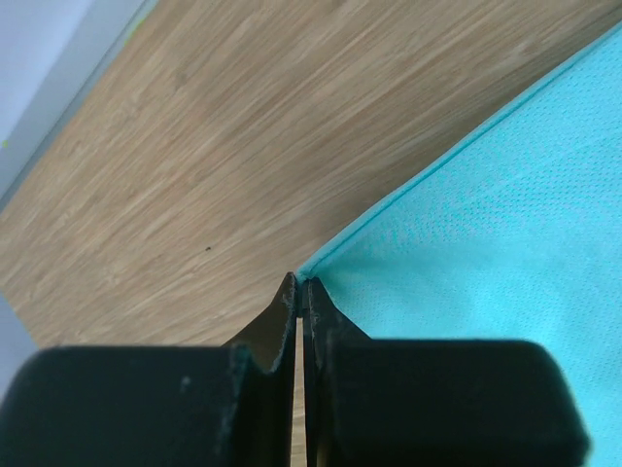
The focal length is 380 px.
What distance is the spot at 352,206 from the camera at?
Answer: approximately 6.3 in
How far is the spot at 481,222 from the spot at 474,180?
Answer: approximately 0.6 in
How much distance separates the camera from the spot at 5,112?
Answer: approximately 9.0 in
